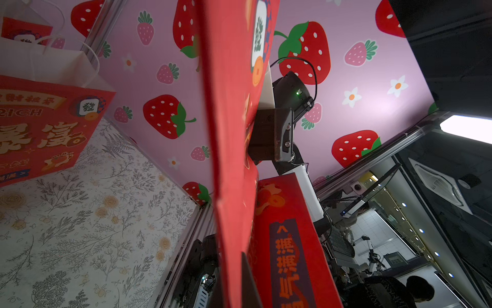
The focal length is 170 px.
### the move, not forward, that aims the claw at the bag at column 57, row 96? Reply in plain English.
12.5 inches to the left and 1.8 inches up, then it's aligned.

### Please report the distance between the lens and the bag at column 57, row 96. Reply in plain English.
Approximately 11.8 inches.

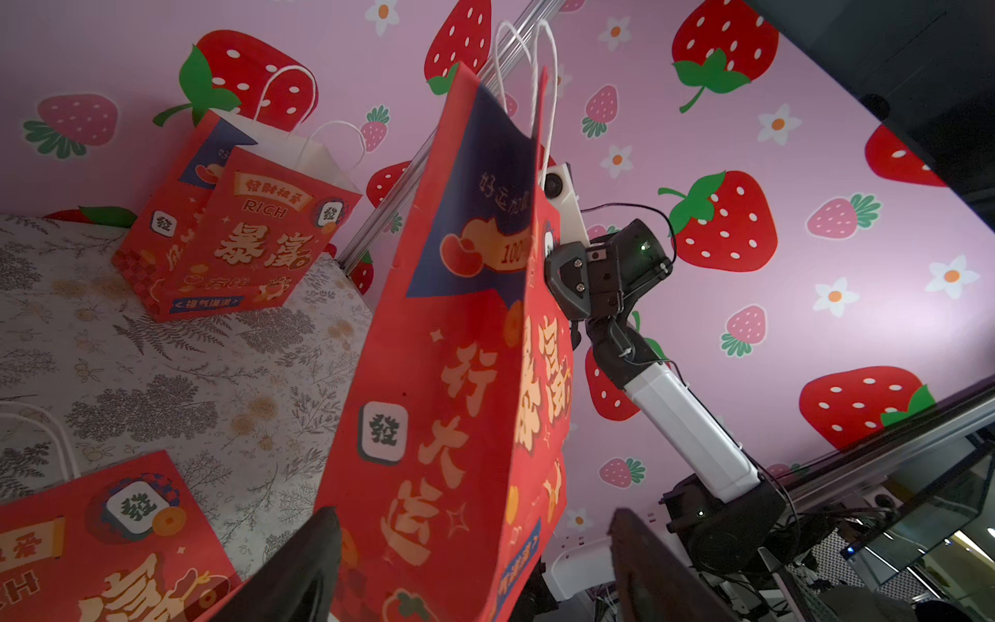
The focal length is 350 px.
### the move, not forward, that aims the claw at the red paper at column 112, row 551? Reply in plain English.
13.3 inches to the left and 8.9 inches down, then it's aligned.

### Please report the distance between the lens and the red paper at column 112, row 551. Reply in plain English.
Approximately 12.3 inches.

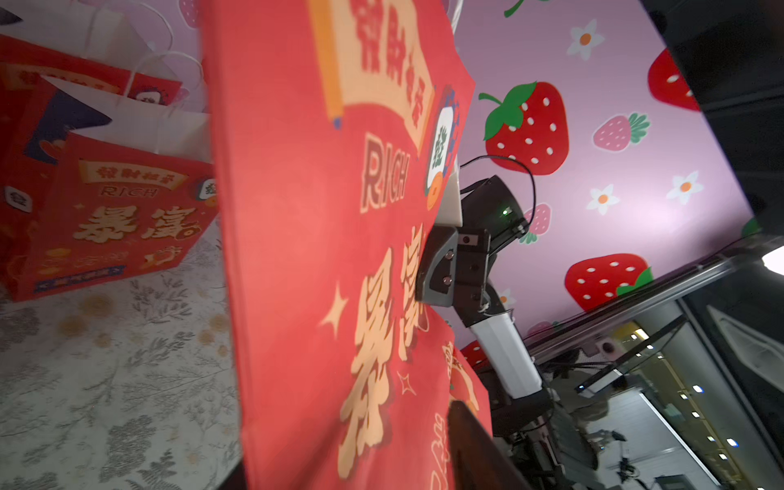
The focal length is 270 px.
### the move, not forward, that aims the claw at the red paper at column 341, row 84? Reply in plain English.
0.3 inches to the left and 3.6 inches up, then it's aligned.

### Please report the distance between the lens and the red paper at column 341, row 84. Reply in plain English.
Approximately 2.1 inches.

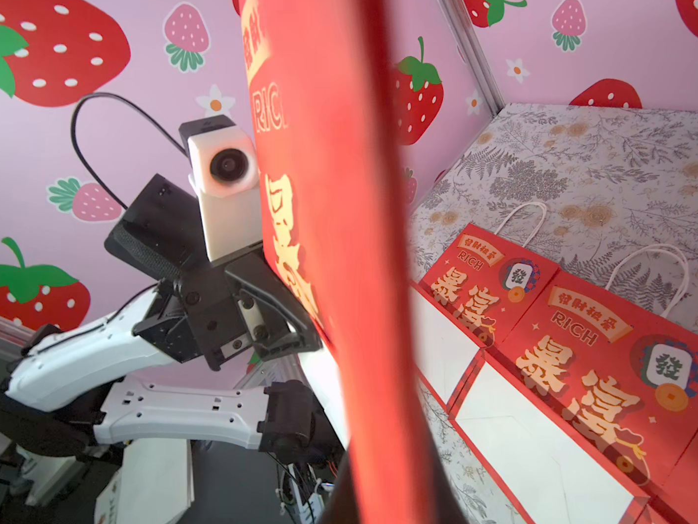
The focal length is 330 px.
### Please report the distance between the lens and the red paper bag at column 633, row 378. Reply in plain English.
Approximately 15.2 inches.

